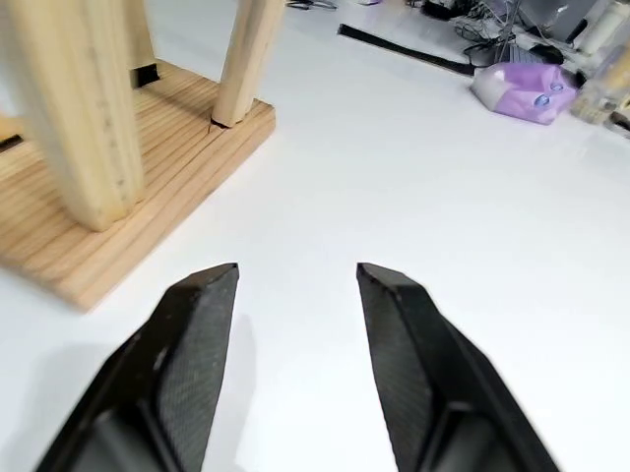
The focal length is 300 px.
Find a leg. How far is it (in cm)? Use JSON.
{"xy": [259, 17], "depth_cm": 19.1}
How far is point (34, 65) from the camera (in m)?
0.10
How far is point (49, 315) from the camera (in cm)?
14.5
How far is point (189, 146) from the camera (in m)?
0.22
